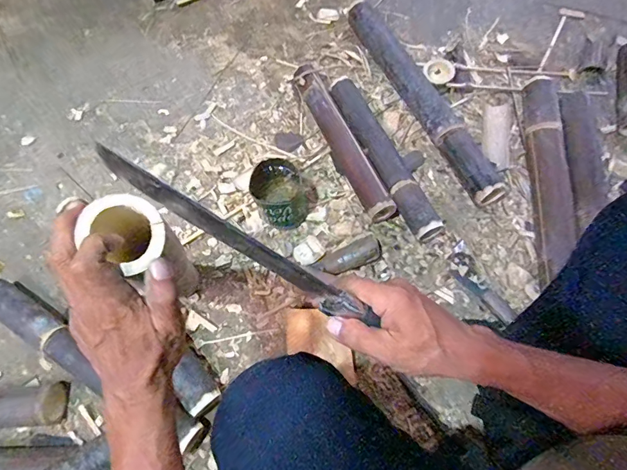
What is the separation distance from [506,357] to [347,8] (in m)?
0.989

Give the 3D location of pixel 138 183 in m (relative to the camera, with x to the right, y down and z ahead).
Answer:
(-0.129, -0.038, 0.303)

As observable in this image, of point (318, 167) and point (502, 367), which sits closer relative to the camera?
point (502, 367)

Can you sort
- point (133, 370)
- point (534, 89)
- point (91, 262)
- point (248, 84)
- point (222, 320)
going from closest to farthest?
point (91, 262)
point (133, 370)
point (222, 320)
point (534, 89)
point (248, 84)

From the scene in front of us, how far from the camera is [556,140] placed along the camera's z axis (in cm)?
83.0

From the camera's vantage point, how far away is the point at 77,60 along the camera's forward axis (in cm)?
102.9

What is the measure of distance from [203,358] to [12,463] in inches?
13.22

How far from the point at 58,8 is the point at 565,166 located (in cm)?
129.5

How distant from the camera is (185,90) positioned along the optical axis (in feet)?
3.203

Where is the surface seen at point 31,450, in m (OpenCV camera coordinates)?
(-0.484, 0.369, 0.705)

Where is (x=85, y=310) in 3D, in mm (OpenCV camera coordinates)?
(-180, 60, 325)

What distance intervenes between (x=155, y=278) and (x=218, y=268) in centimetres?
50.8

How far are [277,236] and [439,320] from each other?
53.4 centimetres

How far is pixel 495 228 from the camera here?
843 mm

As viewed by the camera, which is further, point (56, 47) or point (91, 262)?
point (56, 47)

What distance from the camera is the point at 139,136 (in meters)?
0.935

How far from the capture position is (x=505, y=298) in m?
0.786

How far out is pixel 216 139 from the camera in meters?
0.936

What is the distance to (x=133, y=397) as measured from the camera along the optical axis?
13.42 inches

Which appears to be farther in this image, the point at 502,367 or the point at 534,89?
the point at 534,89

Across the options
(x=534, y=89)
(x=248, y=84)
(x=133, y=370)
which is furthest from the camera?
(x=248, y=84)

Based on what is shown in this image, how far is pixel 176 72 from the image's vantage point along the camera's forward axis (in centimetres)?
100.1

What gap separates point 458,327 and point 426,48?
85.9cm
